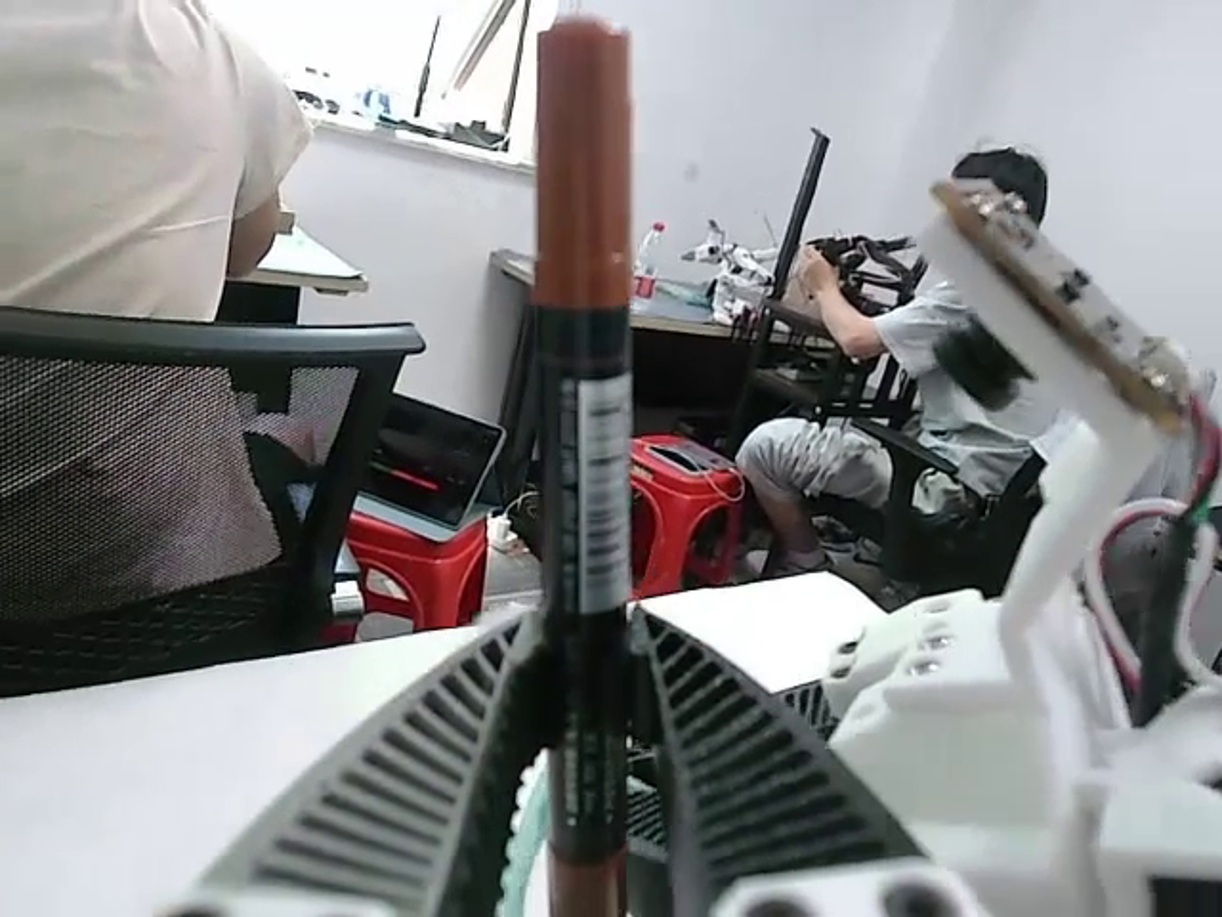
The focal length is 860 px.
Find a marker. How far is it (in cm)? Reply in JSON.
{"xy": [583, 276], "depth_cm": 10.1}
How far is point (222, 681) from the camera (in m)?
0.488
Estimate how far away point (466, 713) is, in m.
0.101
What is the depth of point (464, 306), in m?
2.361
